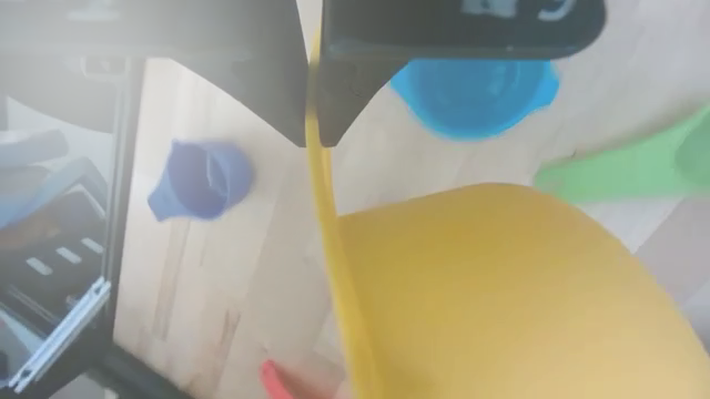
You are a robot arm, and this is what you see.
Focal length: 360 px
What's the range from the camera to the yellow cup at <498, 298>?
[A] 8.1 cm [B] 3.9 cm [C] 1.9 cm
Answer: A
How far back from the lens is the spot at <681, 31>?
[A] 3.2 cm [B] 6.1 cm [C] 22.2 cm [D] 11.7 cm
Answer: C
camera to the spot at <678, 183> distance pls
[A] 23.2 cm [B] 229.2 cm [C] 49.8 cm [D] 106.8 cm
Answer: A
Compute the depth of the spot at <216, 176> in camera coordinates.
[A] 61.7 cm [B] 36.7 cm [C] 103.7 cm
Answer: B
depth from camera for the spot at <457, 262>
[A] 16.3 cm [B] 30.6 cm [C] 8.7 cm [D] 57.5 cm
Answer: C
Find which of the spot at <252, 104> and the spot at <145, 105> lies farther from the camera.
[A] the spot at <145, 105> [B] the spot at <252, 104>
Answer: A
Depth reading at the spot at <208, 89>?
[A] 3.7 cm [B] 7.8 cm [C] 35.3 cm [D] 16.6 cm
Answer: C
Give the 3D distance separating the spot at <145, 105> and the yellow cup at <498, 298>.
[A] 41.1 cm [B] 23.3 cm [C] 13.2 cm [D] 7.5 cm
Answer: A
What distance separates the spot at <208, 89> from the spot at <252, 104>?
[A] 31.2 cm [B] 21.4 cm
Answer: A
